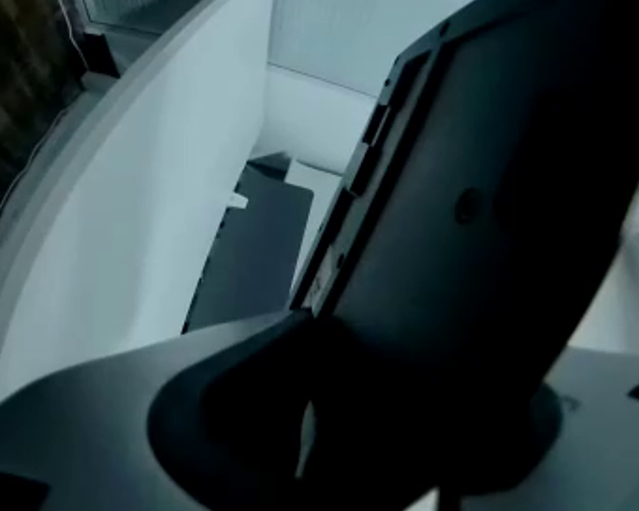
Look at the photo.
I'd like the distance from the camera to the surface at (198,294). Use a full sentence.
Answer:
Seen from the camera, the surface at (198,294) lies at a depth of 78.3 centimetres.
I'd like to know which is nearer the camera: the surface at (346,27) or the surface at (141,170). Use a full sentence.
Answer:
In the comparison between the surface at (346,27) and the surface at (141,170), the closer to the camera is the surface at (141,170).
Can you tell how far the surface at (196,30) is from the camera? Use a full sentence.
Answer:
The camera sees the surface at (196,30) at a depth of 31.5 centimetres.
Determine whether the surface at (433,91) is located at a distance greater than 7.6 centimetres from the camera. Return a boolean.
Answer:
True
How far does the surface at (215,17) lie from the point of view of this shot? Use a full sentence.
Answer:
In camera coordinates, the surface at (215,17) has a depth of 33.8 centimetres.
Any idea how far the surface at (141,170) is from the surface at (198,294)? Use a full sentence.
Answer:
The real-world distance between the surface at (141,170) and the surface at (198,294) is approximately 49.1 centimetres.
